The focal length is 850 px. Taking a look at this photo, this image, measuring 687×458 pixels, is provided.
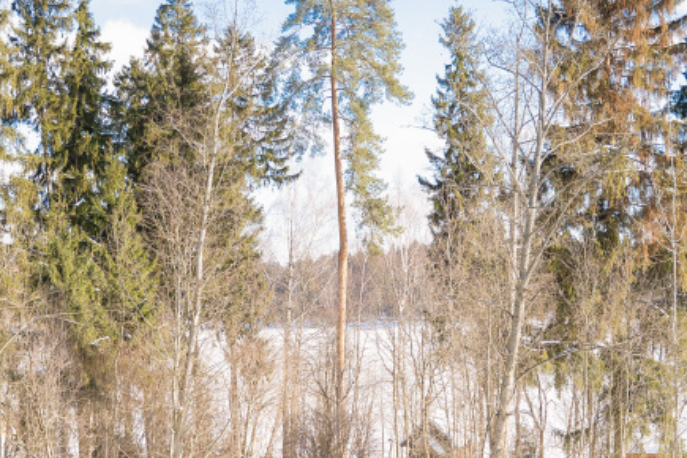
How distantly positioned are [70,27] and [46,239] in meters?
7.15

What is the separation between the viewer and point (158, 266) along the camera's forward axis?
23.4 metres

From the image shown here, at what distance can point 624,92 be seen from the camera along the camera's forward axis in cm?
1937

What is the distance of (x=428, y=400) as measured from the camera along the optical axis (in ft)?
80.2

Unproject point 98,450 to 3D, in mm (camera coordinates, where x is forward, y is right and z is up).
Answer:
(21589, -6315, -5721)

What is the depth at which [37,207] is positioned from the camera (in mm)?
24669

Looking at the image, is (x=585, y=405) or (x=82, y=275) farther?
(x=82, y=275)

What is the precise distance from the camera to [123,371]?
2232cm

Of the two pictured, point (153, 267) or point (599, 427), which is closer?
point (599, 427)

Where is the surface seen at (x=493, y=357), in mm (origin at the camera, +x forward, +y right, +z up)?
(16097, 2816, -2434)

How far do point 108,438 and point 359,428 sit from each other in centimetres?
1027

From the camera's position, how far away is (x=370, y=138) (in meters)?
25.5

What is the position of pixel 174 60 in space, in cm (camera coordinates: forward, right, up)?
(2737, -544, 539)

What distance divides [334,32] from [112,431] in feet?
41.8

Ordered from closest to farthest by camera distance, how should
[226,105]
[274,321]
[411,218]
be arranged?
[226,105], [274,321], [411,218]

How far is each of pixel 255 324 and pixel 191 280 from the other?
9.28 metres

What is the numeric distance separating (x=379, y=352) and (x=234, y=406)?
47.1ft

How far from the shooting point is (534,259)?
14079 millimetres

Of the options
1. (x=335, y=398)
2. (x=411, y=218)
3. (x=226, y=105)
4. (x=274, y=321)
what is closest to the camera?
(x=226, y=105)

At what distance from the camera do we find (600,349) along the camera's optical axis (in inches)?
689

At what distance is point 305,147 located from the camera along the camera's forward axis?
2555cm

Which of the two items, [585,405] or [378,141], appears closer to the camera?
[585,405]

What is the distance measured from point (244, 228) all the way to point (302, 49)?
5612mm
